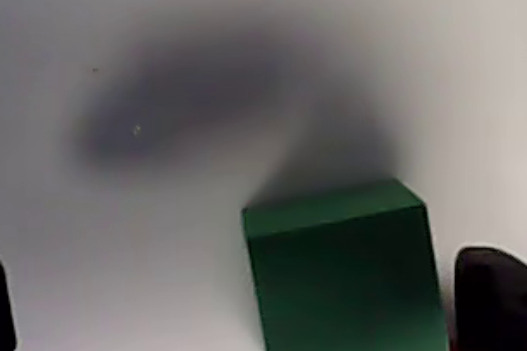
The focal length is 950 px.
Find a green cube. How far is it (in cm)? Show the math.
Position in the image: (352, 312)
Edge pixels: (259, 308), (436, 276)
Span in the image = sqrt((436 - 259)^2 + (308 - 276)^2) = 180 px
Actual span ≈ 2.0 cm
Depth = focal length * actual span / span in the image = 950 * 2.0 / 180 = 10.6 cm
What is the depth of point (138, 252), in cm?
11.2
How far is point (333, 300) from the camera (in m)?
0.103
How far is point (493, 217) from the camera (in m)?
0.120
